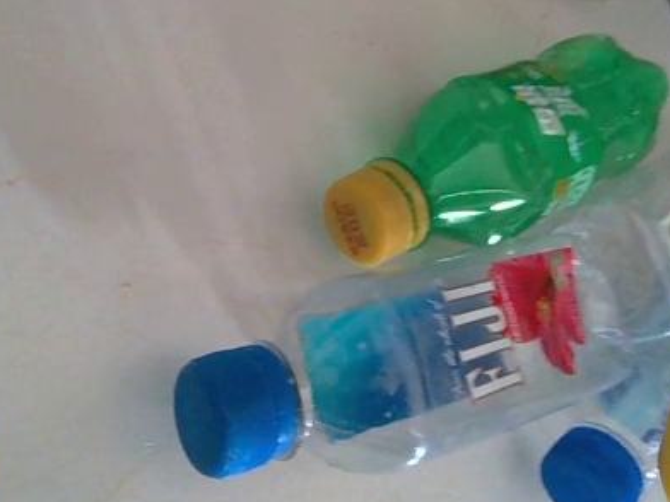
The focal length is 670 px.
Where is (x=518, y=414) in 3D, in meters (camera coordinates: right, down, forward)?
(0.054, 0.047, 0.204)

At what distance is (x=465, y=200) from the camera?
8.67 inches

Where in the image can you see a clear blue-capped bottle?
(448, 350)

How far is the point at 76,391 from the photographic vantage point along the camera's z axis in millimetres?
182

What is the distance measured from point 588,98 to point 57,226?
185 millimetres

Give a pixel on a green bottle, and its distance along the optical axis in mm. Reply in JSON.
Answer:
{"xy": [517, 144], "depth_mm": 221}

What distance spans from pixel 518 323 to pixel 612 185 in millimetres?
92

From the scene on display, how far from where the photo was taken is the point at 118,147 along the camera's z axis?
199 mm

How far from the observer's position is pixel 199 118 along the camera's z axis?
0.216 meters

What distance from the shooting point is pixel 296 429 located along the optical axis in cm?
17.3

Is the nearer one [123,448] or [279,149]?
[123,448]

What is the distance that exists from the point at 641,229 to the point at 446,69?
0.339 ft

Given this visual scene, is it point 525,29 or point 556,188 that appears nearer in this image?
point 556,188

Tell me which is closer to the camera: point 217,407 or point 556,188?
point 217,407

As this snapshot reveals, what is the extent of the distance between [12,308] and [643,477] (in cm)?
21.3

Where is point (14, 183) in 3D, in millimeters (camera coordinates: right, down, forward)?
(-88, -19, 180)

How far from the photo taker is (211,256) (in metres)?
0.211

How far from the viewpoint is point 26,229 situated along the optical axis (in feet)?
0.591

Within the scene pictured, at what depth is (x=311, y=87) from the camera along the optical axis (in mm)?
244
